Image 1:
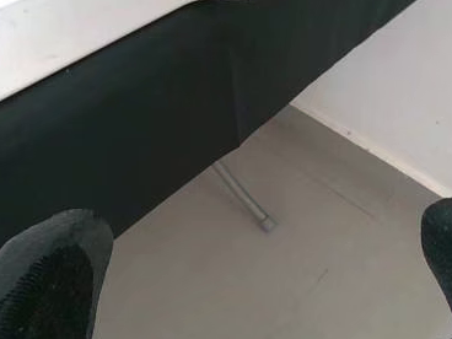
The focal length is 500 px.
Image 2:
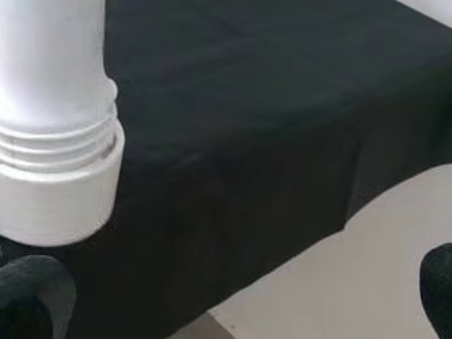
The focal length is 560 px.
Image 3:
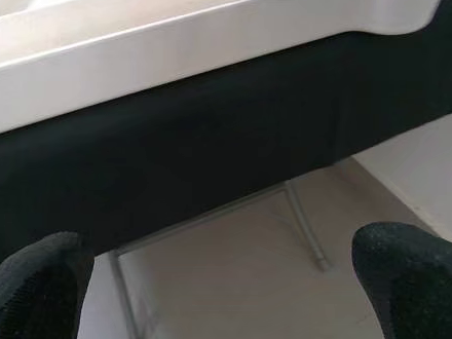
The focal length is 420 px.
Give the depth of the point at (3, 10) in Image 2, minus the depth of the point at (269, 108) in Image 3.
-57 millimetres
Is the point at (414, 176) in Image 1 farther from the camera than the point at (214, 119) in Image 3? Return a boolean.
true
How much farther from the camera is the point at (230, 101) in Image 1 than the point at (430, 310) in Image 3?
222 millimetres
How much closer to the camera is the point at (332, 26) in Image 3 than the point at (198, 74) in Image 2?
150 millimetres
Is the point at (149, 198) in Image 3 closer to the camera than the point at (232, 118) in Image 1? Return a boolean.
true
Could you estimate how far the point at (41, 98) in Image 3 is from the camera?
199 millimetres
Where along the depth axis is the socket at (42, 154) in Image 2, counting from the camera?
213 millimetres
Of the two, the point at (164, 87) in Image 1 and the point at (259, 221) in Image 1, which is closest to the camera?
the point at (164, 87) in Image 1
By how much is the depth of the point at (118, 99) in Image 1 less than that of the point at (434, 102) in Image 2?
245 millimetres
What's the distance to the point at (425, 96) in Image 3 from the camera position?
303 millimetres
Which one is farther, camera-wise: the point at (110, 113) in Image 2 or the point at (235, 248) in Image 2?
the point at (235, 248) in Image 2
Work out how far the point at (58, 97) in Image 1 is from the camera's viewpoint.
218 millimetres
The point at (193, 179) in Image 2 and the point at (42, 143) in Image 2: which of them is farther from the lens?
the point at (193, 179) in Image 2
